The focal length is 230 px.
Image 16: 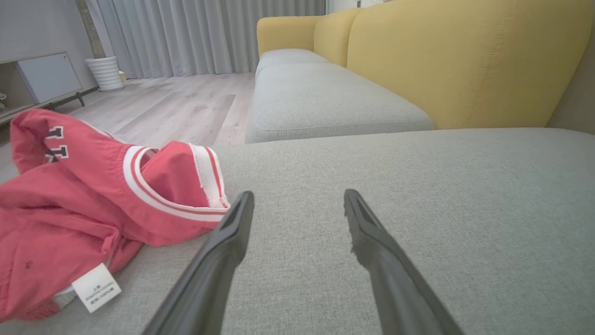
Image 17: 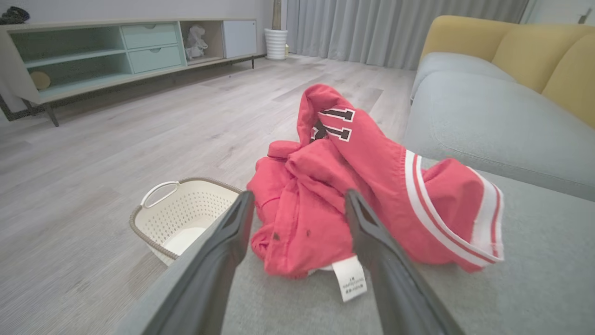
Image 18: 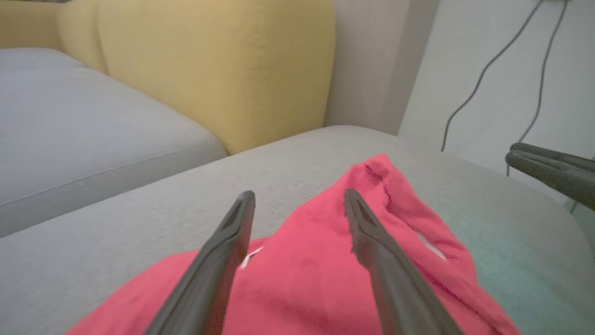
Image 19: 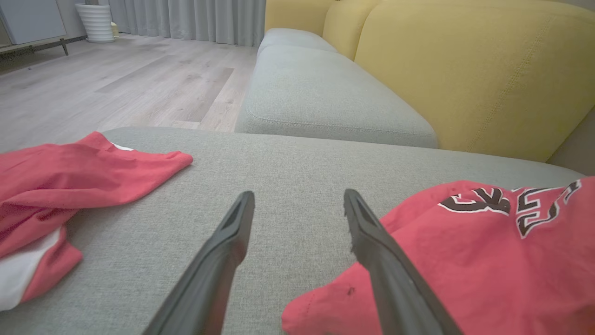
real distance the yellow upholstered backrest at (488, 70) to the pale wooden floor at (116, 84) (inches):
77.9
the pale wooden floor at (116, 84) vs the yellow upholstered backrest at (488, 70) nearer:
yellow upholstered backrest
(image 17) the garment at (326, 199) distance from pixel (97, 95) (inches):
89.1
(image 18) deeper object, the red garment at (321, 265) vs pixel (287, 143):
pixel (287, 143)
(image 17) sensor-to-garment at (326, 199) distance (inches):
8.3
